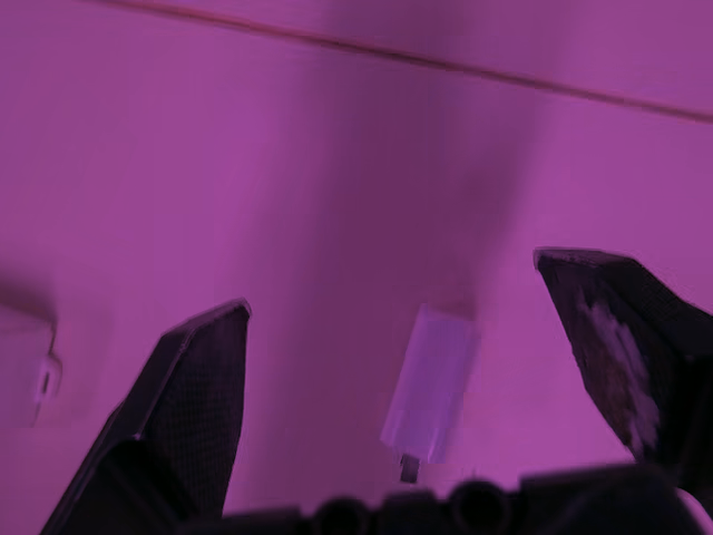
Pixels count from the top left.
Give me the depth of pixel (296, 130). ~7.1 in.
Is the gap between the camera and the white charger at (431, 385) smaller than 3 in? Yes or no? No.
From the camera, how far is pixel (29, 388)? ~7.3 in.
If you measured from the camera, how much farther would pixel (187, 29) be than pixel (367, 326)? ~1.0 in.
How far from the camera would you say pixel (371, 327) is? ~6.5 in.
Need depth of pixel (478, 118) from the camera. ~6.6 in.
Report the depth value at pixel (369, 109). ~6.9 in.
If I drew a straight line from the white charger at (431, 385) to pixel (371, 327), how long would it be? ~1.2 in.
